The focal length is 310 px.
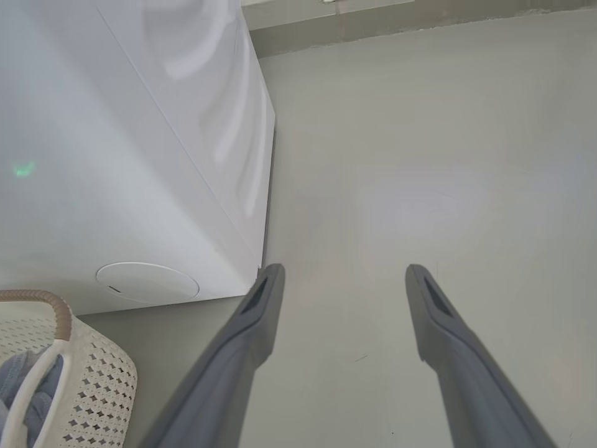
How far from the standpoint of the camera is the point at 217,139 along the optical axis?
333 mm

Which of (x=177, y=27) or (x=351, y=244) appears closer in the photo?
(x=177, y=27)

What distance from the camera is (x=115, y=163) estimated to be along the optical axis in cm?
21.9

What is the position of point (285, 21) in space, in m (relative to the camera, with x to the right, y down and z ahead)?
(-0.033, -0.498, 0.755)

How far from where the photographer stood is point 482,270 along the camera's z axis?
0.35 meters

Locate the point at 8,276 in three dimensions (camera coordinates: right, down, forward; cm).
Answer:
(-30.6, 5.5, 34.7)

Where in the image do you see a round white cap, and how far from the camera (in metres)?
[147,282], 0.359 metres

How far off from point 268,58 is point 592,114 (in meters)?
0.72

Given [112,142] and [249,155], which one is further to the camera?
[249,155]

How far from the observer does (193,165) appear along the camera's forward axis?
27.9 cm

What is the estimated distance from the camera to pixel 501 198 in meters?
0.40

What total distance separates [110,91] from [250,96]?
304 millimetres

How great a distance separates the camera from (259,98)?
52.5 centimetres

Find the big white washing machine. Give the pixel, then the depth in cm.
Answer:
[92, 155], 21.3 cm

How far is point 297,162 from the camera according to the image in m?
0.55

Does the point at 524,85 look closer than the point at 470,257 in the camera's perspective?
No

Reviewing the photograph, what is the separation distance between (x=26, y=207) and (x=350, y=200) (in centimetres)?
36.0

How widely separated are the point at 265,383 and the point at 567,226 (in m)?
0.42

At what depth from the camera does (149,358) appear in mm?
394
